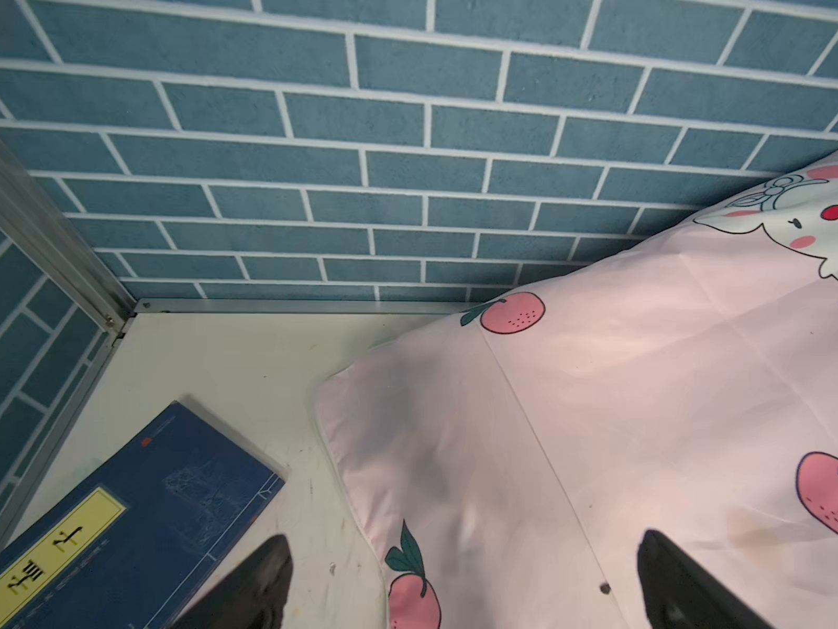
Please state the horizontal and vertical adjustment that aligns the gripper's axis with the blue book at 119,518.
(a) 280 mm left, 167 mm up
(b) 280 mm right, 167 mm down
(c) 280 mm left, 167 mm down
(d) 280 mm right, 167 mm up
(c) 280 mm left, 167 mm down
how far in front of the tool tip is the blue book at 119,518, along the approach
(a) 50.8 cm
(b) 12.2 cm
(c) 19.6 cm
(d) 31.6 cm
(b) 12.2 cm
